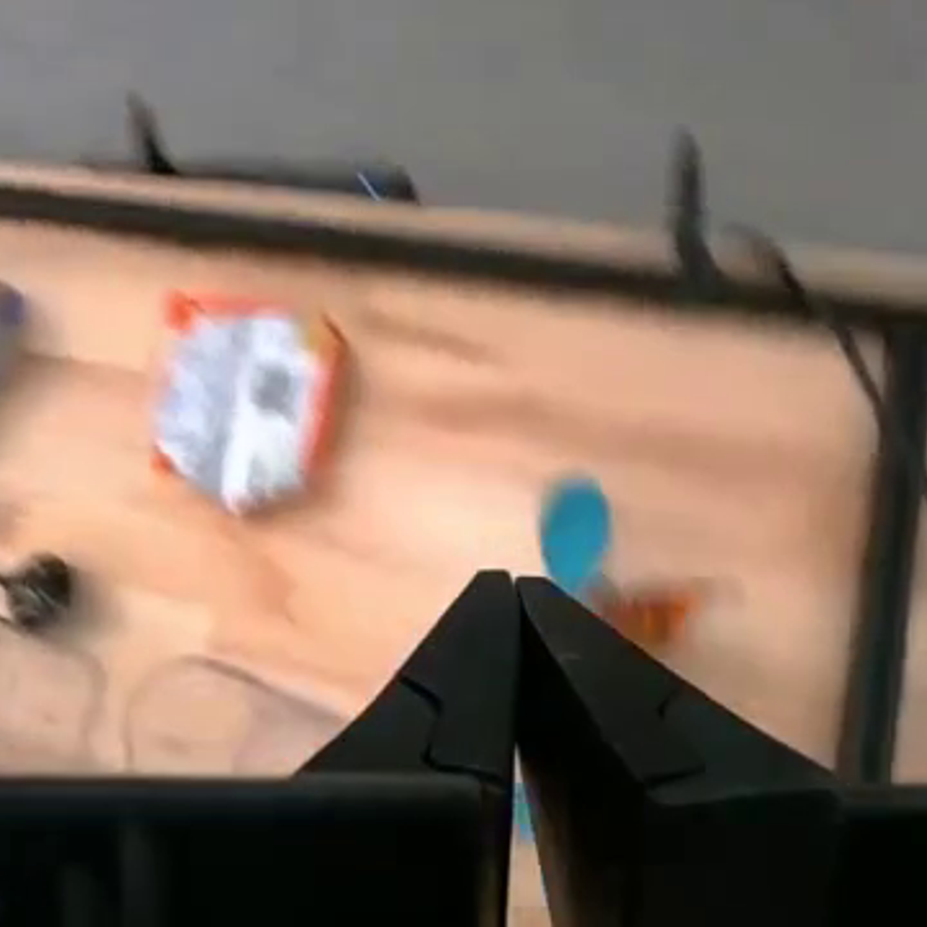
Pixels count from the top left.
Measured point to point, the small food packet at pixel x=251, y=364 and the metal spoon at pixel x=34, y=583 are 17.5 cm apart.
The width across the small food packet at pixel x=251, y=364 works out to 10.4 cm.
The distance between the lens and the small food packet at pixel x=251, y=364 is 47.6 cm.
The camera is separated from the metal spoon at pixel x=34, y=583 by 47.2 cm.
